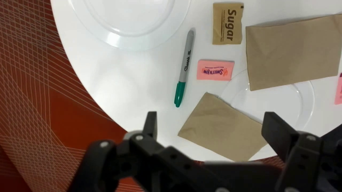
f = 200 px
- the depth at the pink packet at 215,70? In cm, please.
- 34.4 cm or so.
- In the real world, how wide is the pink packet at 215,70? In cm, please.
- About 3.6 cm, judging by the image.
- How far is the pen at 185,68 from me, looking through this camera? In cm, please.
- That's 33.6 cm.
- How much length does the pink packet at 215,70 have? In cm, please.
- around 6.3 cm
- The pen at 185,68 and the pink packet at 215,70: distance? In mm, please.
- roughly 55 mm
